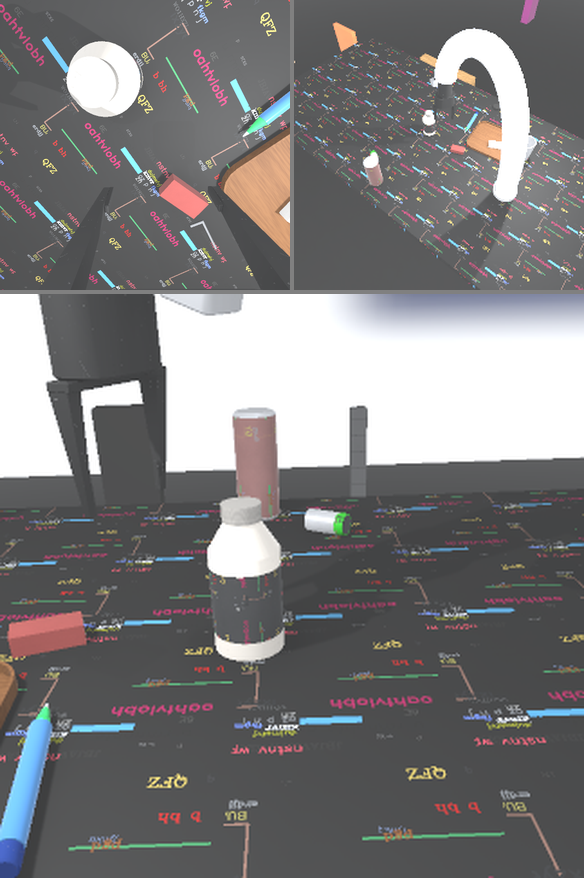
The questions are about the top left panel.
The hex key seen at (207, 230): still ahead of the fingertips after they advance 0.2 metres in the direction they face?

no

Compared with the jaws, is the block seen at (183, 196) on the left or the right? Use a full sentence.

Measured against the claw, the block seen at (183, 196) lies right.

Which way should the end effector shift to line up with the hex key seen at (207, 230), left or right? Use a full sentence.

Relative to my fingers, the hex key seen at (207, 230) is on my right.

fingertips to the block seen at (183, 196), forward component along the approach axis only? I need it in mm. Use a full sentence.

Projected onto the approach axis, the distance from the fingertips to the block seen at (183, 196) comes to 105 millimetres.

